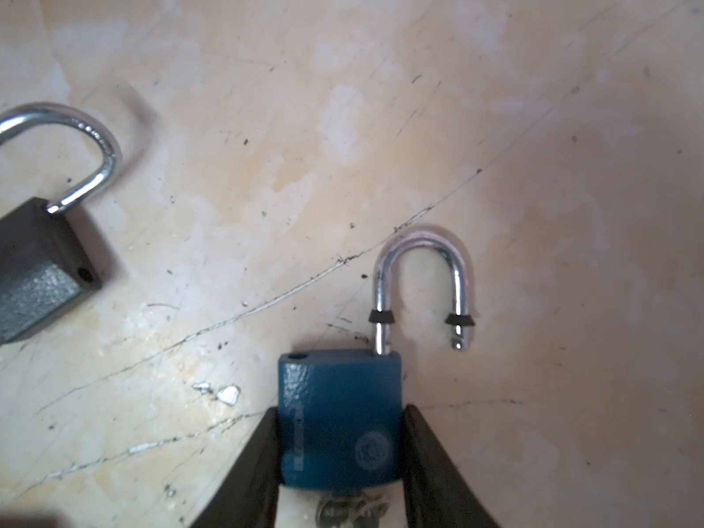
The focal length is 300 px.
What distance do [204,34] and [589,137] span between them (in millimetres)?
135

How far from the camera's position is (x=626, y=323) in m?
0.106

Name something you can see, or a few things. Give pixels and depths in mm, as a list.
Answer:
- black padlock (24, 269): 81 mm
- key (344, 507): 96 mm
- round embossed logo (371, 452): 86 mm
- blue padlock (339, 389): 87 mm

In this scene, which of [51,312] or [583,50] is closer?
[51,312]

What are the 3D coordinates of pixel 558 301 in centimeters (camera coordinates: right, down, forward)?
(7.0, 1.2, 10.5)

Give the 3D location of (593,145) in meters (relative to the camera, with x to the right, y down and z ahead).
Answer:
(0.082, -0.038, 0.105)

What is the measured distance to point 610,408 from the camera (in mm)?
106

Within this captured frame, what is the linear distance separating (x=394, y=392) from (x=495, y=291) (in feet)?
0.154

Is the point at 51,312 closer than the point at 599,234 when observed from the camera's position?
Yes

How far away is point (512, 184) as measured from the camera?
0.339 feet

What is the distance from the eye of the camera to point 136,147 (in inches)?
3.73

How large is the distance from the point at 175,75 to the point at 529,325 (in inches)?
5.63

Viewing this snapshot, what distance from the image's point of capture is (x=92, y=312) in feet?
0.309

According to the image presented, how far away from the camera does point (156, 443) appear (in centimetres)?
9.6

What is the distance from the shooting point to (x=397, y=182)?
0.101m

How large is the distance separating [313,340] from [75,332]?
0.079m

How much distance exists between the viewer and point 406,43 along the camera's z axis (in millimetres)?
100
